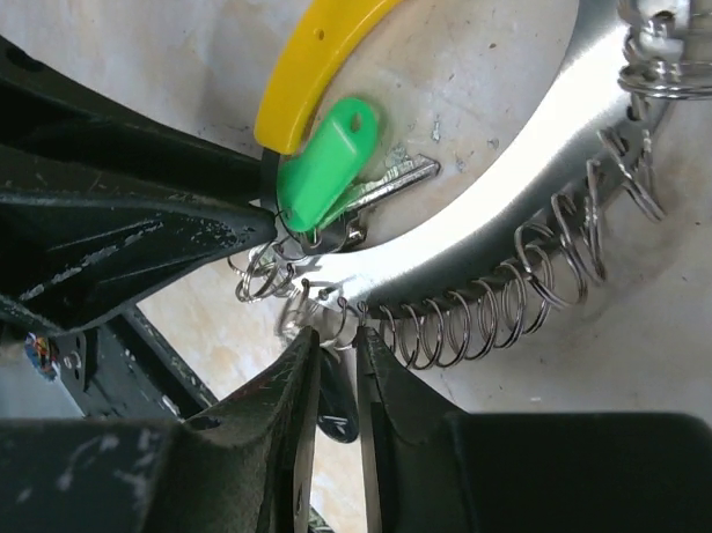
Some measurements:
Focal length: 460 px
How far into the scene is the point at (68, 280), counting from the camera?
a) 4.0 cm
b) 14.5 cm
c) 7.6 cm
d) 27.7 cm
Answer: b
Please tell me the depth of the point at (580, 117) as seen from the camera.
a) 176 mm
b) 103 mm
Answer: b
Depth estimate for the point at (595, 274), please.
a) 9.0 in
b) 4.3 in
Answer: b
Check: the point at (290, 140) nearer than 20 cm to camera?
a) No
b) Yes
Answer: b
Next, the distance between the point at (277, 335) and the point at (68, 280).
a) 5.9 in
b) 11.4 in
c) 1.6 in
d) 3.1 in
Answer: d
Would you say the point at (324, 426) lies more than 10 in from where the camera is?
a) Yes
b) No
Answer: b
